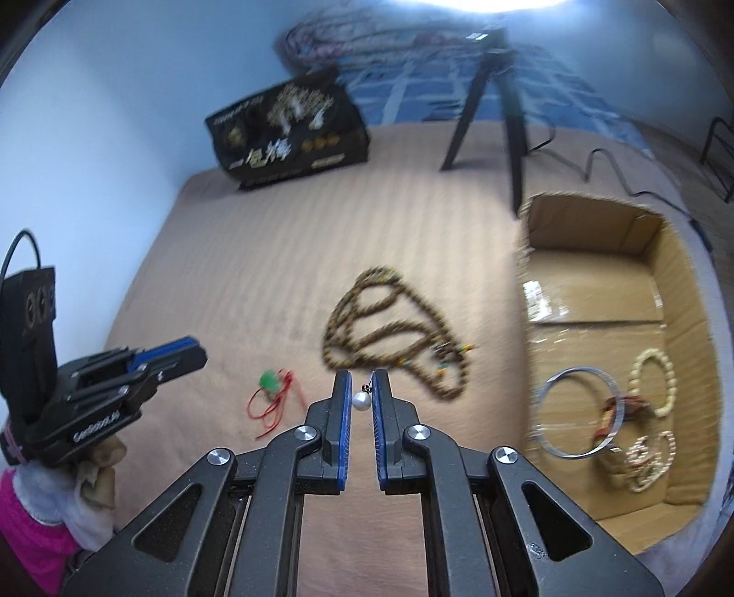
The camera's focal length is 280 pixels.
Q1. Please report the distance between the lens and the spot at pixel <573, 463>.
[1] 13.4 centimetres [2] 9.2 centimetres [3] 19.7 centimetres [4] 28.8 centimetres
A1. [1] 13.4 centimetres

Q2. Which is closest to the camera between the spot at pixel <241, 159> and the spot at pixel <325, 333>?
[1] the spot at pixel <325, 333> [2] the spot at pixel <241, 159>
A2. [1] the spot at pixel <325, 333>

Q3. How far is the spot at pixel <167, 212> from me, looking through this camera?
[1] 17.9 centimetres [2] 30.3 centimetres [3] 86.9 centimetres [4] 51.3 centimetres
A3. [4] 51.3 centimetres

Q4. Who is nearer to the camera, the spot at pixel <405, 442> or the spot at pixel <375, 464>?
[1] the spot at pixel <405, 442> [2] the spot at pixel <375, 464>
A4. [1] the spot at pixel <405, 442>

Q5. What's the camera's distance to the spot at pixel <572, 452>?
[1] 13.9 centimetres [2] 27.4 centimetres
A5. [1] 13.9 centimetres

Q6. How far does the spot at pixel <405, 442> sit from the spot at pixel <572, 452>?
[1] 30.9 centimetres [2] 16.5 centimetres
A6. [2] 16.5 centimetres

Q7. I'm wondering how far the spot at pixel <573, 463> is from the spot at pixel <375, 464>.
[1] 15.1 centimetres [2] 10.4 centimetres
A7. [1] 15.1 centimetres

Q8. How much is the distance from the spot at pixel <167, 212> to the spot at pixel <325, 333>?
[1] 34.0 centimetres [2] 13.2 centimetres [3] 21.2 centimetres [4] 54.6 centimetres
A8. [4] 54.6 centimetres

